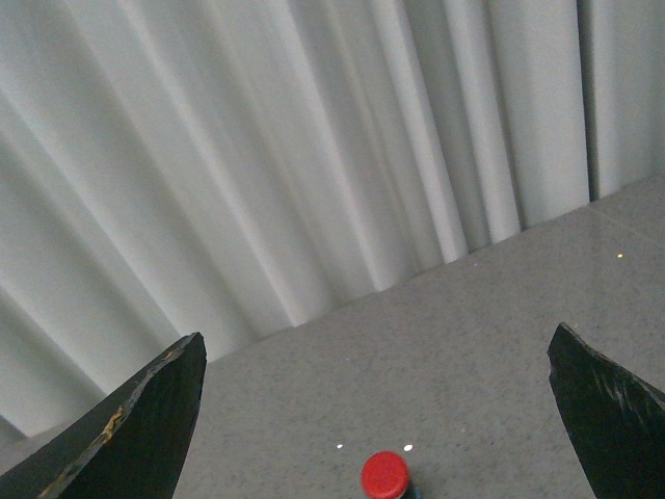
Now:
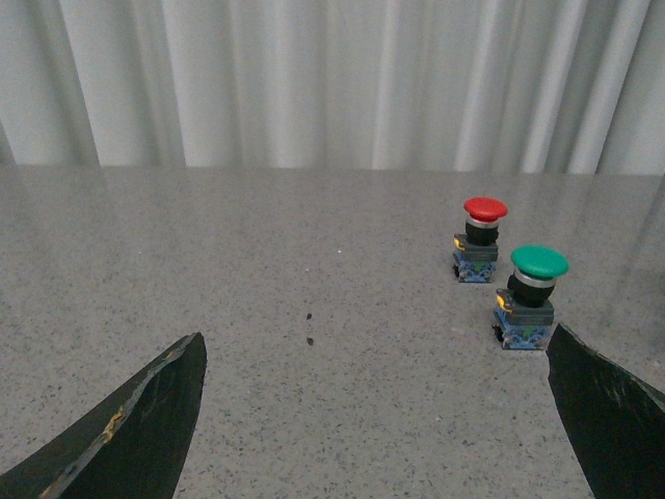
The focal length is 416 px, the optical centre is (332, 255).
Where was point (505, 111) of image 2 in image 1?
[399, 219]
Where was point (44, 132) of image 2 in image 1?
out of view
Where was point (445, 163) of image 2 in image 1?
[363, 290]
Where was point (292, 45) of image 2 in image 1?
[151, 261]
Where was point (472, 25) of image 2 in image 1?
[323, 165]
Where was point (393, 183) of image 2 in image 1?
[315, 347]
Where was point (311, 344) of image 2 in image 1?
out of view
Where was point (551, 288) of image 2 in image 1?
out of view
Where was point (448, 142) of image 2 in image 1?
[356, 272]
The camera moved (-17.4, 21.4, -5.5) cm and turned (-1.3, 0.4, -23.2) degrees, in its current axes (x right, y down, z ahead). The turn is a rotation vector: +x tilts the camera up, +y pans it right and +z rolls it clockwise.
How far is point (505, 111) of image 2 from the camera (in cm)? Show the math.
Match in image 1: (399, 219)
Lens distortion: small
Corrected for the turn = (399, 219) rotated by (1.3, -0.4, 23.2) degrees = (407, 239)
Disparity in y = 239 − 111 = 128 px
Pixels from centre = 239 − 255 = -16 px
Depth = (focal length × move down − pixels from centre × move ahead) ÷ disparity = (416 × 21.4 − (-16) × (-5.5)) ÷ 128 = (8902.4 − 88) ÷ 128 = 8814.4 ÷ 128 = 68.9 cm
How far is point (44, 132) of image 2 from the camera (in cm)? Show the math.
Match in image 1: out of view, so can't triangulate
Estimated depth ≈ 70.4 cm
